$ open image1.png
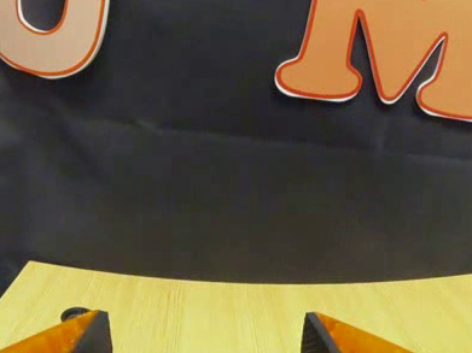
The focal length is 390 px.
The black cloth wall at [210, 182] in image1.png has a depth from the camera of 599 mm.
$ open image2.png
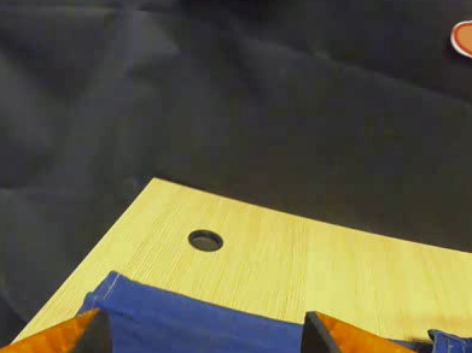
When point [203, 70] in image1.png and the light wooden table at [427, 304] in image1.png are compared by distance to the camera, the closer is point [203, 70] in image1.png.
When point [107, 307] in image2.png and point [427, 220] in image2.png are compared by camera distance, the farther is point [427, 220] in image2.png.
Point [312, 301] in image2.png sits 537 mm from the camera.
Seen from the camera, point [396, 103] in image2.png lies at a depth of 556 mm.
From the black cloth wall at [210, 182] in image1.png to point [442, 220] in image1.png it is 436 mm.
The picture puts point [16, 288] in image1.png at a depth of 597 mm.
